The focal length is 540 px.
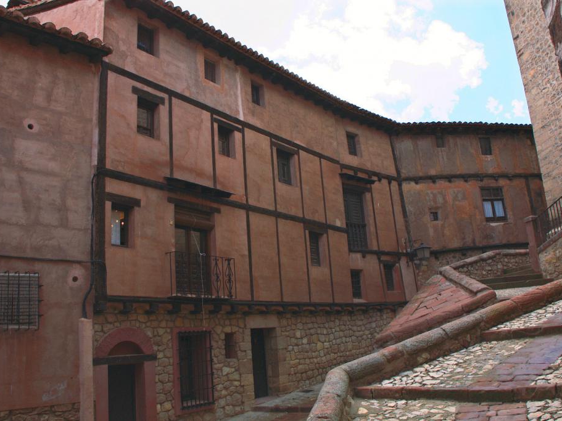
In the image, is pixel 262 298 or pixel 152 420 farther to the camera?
pixel 262 298

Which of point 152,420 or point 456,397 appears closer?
point 456,397

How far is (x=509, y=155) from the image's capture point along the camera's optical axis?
23399mm

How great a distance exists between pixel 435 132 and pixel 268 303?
12.1 meters

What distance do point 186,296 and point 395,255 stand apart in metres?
10.7

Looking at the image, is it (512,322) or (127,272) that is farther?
(127,272)

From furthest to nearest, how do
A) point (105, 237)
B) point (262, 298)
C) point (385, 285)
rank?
point (385, 285) > point (262, 298) > point (105, 237)

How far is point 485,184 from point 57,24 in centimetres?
1718

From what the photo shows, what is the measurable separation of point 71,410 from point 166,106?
756 cm

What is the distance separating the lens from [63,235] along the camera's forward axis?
11.0 meters

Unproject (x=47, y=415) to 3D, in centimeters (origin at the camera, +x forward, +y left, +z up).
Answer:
(1000, 429, -378)

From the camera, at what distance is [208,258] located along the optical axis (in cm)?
1377

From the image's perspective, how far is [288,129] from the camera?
1820cm

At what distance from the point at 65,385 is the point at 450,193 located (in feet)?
55.4

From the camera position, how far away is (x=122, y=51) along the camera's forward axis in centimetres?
1330

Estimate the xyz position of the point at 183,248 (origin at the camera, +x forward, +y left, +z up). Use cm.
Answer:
(1359, 244, -94)

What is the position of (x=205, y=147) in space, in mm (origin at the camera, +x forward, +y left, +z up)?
(14758, 2043, 1708)

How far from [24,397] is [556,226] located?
14104 millimetres

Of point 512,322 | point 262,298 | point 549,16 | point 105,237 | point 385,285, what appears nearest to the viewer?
point 549,16

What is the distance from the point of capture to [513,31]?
19455mm

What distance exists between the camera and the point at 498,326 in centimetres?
944

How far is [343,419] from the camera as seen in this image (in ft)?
20.5

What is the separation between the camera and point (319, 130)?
64.6ft
